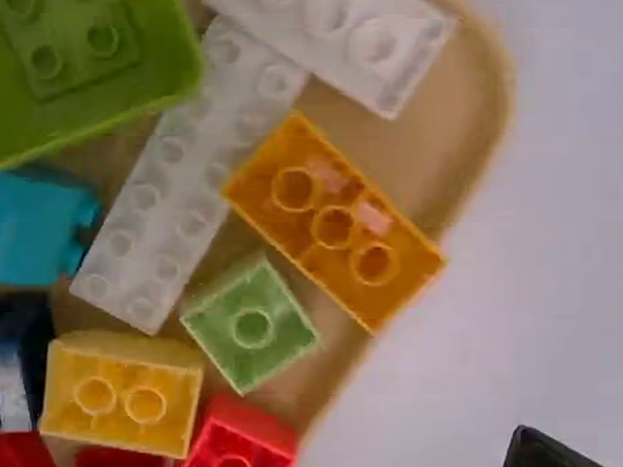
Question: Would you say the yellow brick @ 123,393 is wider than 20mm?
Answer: yes

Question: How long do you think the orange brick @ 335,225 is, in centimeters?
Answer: 6.4cm

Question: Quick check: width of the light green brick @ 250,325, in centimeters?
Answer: 3.3cm

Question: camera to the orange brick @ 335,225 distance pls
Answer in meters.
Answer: 0.155m

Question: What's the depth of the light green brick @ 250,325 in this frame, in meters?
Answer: 0.163m

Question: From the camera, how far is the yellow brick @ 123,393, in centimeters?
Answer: 16.6cm

